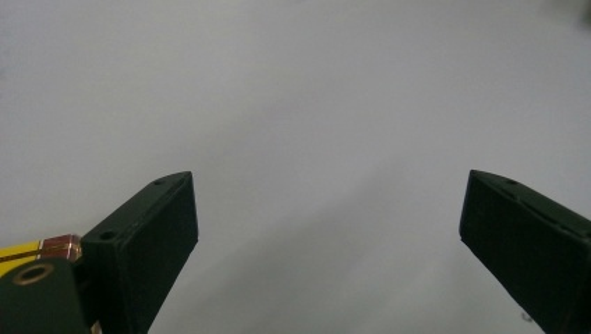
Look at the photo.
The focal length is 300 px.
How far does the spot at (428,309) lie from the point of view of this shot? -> About 12.1 centimetres
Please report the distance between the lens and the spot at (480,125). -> About 16.6 centimetres
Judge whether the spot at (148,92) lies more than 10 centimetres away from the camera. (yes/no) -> Yes
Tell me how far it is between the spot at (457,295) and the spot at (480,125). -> About 9.4 centimetres
